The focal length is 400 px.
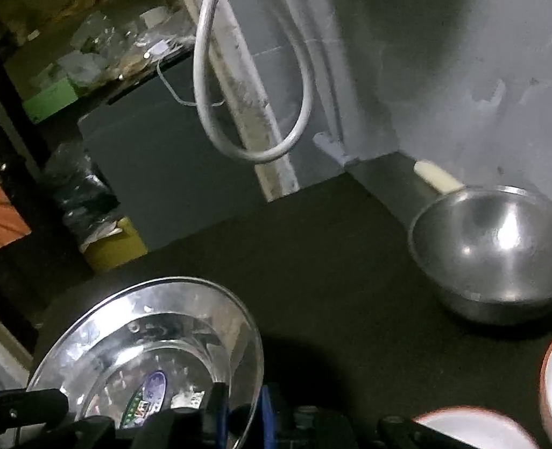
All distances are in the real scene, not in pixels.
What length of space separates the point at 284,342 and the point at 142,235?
934mm

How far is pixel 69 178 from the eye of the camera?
60.09 inches

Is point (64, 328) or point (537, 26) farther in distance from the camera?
point (64, 328)

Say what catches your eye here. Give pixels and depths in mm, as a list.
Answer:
- wall (534,74): 210 mm
- pale handle (437,176): 371 mm
- steel bowl (496,251): 261 mm

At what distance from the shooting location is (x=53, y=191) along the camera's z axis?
148.0 cm

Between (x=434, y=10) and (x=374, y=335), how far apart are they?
0.264 metres

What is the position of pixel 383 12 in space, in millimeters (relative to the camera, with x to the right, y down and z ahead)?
(110, -218, 355)

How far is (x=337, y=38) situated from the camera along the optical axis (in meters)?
0.491

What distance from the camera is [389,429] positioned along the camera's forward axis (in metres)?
0.078

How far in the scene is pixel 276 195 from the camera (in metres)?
0.757

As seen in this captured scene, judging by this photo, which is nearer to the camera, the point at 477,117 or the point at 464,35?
the point at 464,35

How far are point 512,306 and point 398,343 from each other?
86 millimetres

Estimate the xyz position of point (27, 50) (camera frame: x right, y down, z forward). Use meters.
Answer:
(-1.106, -0.864, 1.467)

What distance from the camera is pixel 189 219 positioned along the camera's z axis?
113.9 cm

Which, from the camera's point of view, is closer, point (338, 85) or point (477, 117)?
point (477, 117)

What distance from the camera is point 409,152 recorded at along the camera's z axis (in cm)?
44.9

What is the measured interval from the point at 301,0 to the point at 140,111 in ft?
1.871

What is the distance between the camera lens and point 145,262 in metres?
0.438
